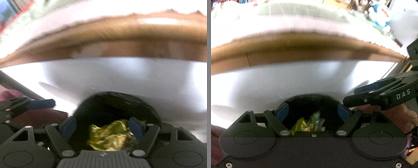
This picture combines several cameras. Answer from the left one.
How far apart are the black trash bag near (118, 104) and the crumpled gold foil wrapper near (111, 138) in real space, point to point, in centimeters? It's about 13.7 cm.
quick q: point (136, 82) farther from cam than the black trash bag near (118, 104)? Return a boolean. False
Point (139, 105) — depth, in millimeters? The depth is 300 mm.
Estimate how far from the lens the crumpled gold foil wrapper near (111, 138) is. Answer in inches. Maybe 15.6 in.
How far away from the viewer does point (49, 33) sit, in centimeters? That's 14.3 cm.
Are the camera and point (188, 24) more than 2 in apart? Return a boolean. True
